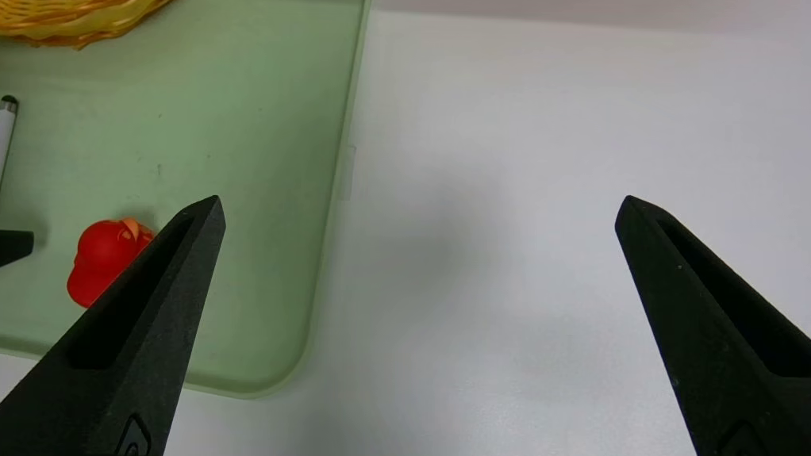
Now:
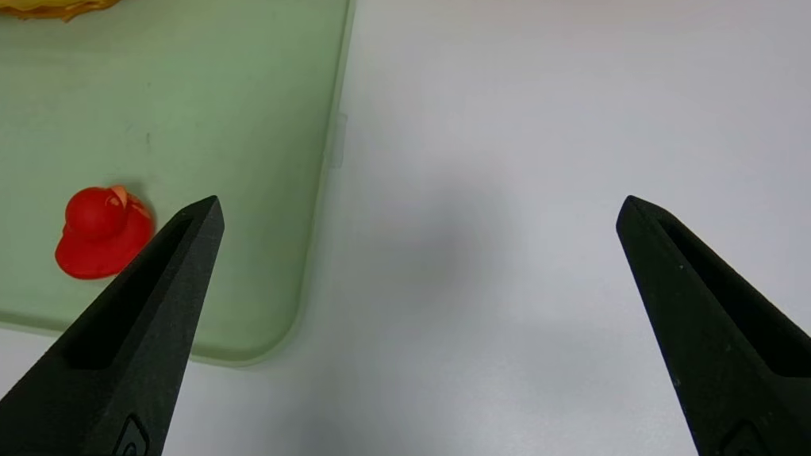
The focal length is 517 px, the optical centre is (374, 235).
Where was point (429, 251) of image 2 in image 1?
[439, 282]
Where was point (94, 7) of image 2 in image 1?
[106, 36]
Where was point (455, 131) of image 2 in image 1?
[465, 162]
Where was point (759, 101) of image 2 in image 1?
[766, 132]
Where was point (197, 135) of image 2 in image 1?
[208, 165]
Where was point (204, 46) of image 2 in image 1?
[214, 76]
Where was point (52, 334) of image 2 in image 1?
hidden
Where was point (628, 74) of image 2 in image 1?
[636, 106]
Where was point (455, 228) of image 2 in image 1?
[464, 259]
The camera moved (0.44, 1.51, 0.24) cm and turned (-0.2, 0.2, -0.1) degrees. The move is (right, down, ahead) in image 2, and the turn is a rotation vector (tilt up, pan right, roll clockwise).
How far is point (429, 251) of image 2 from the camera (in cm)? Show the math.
Same point in image 1: (439, 282)
Lens distortion: small
Without the rotation = (439, 282) rotated by (0.2, -0.2, 0.1) degrees = (437, 280)
Disparity in y = 280 - 251 = 29 px
Pixels from centre = 280 - 235 = 45 px
Depth = (focal length * move down - pixels from centre * move ahead) / disparity = (517 * 1.51 - 45 * 0.24) / 29 = (780.67 - 10.8) / 29 = 769.87 / 29 = 26.5 cm
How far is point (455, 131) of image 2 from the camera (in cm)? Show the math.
Same point in image 1: (465, 162)
Lens distortion: small
Without the rotation = (465, 162) rotated by (0.2, -0.2, 0.1) degrees = (463, 160)
Disparity in y = 160 - 131 = 29 px
Pixels from centre = 160 - 235 = -75 px
Depth = (focal length * move down - pixels from centre * move ahead) / disparity = (517 * 1.51 - (-75) * 0.24) / 29 = (780.67 - (-18)) / 29 = 798.67 / 29 = 27.5 cm
